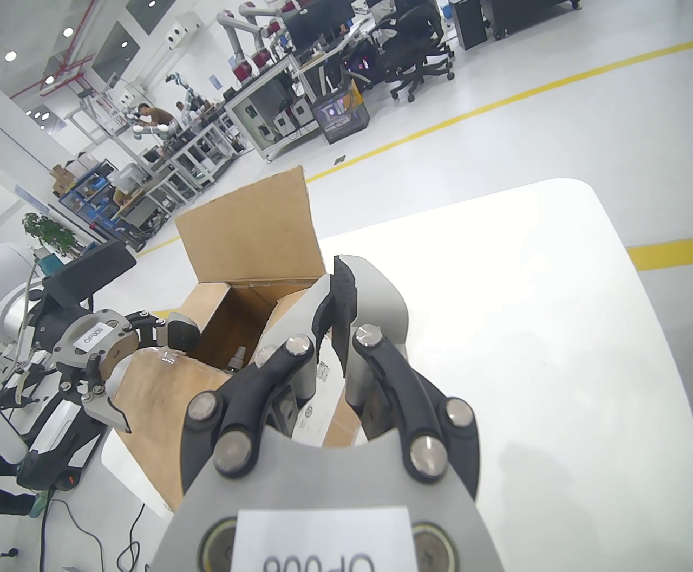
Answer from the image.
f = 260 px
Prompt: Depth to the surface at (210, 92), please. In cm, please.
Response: around 481.6 centimeters

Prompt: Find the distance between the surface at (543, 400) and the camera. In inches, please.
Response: around 9.7 inches

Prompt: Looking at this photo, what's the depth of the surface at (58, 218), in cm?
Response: around 420.9 centimeters

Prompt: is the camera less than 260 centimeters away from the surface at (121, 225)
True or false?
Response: false

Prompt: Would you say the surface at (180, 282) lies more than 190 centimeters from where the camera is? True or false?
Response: true

